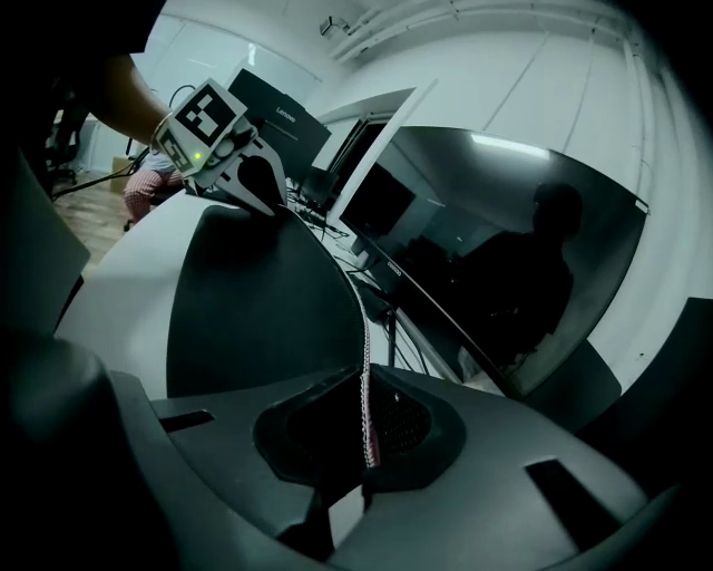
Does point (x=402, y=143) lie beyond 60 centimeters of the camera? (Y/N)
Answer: N
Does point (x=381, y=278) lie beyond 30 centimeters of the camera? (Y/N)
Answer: Y
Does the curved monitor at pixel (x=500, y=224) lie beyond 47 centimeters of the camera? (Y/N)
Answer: N
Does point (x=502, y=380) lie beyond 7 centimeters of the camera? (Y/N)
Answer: Y
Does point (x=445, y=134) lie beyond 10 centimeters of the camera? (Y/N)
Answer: Y
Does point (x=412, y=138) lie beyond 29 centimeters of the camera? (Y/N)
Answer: Y
